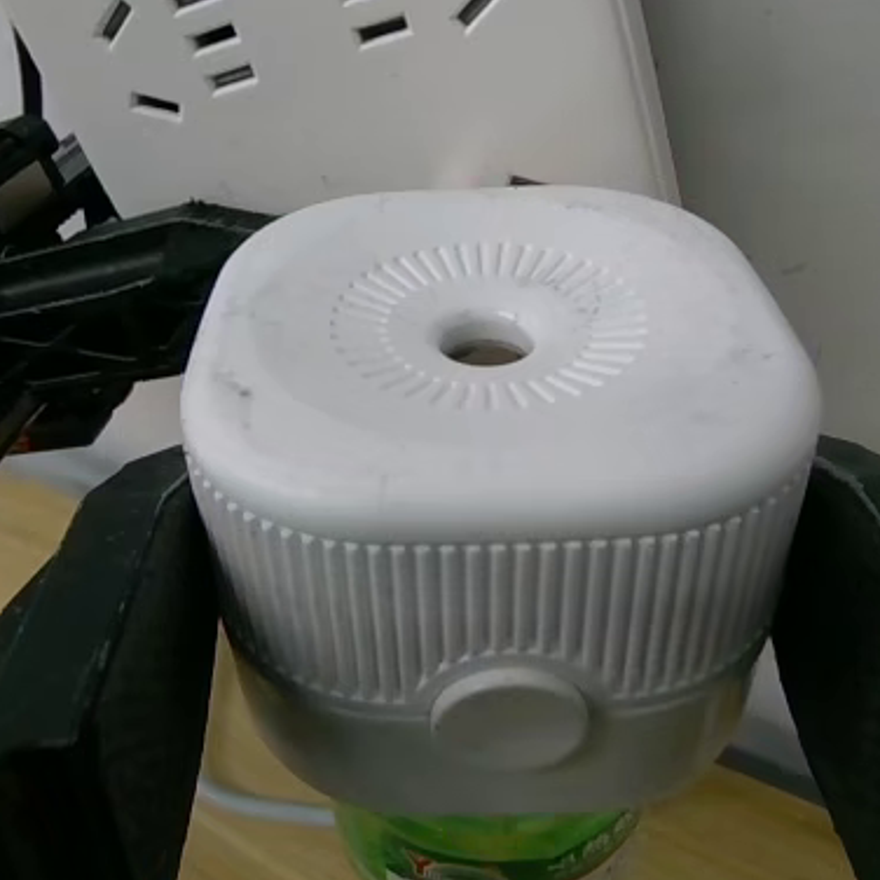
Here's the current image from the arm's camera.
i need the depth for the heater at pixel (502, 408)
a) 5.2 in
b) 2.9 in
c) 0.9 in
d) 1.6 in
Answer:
b
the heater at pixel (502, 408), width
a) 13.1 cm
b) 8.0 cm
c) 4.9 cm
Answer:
c
